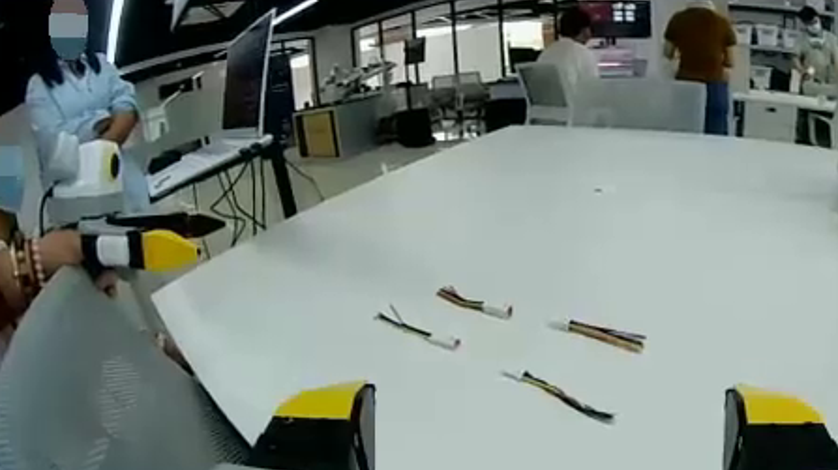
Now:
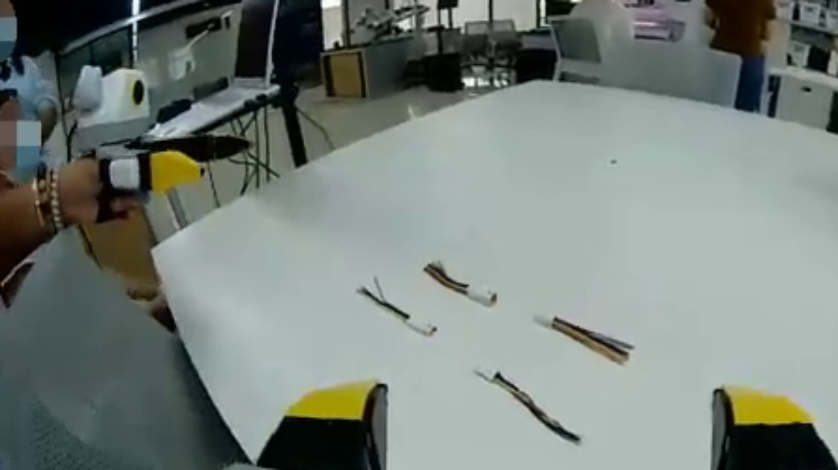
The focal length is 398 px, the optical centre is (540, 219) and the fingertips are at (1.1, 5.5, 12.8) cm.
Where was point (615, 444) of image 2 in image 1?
[642, 420]
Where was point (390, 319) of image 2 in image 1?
[412, 338]
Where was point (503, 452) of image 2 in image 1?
[541, 438]
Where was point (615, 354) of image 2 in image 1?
[631, 345]
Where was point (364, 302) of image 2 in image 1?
[383, 326]
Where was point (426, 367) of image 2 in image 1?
[454, 375]
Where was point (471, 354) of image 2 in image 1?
[496, 360]
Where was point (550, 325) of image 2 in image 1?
[565, 328]
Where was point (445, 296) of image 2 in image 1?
[461, 314]
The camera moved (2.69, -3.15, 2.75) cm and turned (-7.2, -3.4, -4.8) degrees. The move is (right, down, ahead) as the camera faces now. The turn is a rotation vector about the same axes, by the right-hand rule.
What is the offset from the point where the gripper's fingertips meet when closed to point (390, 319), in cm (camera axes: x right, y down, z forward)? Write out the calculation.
Match in image 1: (412, 338)
Lens distortion: small
With the camera's turn undone = (412, 338) rotated by (7.2, 3.4, 4.8) degrees = (434, 274)
Disparity in y = 274 - 319 = -45 px
Pixels from centre = 274 - 219 = 55 px
Depth = (focal length * move down - pixels from centre * move ahead) / disparity = (398 * (-3.15) - 55 * 2.75) / (-45) = (-1253.7 - 151.25) / (-45) = -1404.95 / (-45) = 31.2 cm
Right of the camera ≈ -12.7 cm
Down from the camera ≈ 8.4 cm
Offset = (right, down, depth) - fingertips = (-12.7, 8.4, 31.2) - (1.1, 5.5, 12.8) = (-13.8, 2.9, 18.4) cm
Between the fingers? no
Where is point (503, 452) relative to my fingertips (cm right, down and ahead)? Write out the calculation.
Match in image 1: (541, 438)
Lens distortion: too large to triangulate
Depth ≈ 21.2 cm
Right of the camera ≈ -2.3 cm
Down from the camera ≈ 14.2 cm
Offset = (right, down, depth) - fingertips = (-2.3, 14.2, 21.2) - (1.1, 5.5, 12.8) = (-3.4, 8.7, 8.4) cm
Between the fingers? no
